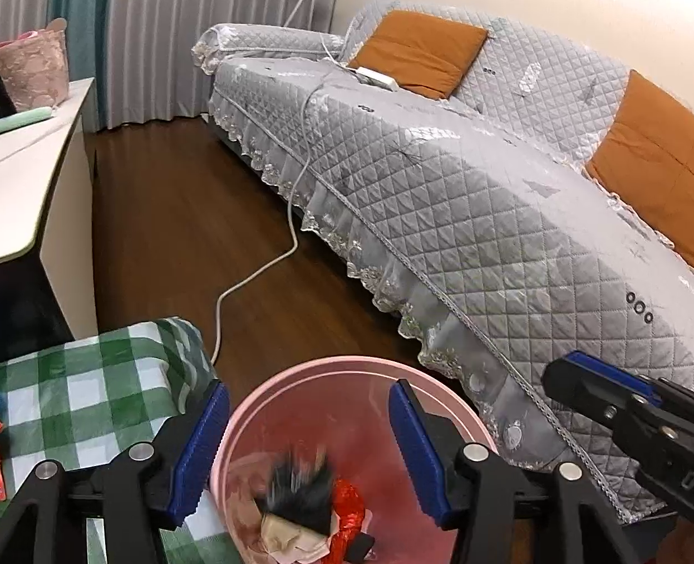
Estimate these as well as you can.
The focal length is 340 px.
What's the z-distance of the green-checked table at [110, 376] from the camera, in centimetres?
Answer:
20.4 centimetres
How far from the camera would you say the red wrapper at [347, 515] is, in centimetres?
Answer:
38.8 centimetres
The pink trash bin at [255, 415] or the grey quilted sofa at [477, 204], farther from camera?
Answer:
the grey quilted sofa
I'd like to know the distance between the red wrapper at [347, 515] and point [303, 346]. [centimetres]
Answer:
35.5 centimetres
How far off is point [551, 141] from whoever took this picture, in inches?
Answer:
34.4 inches
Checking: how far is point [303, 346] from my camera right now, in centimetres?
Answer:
67.4 centimetres
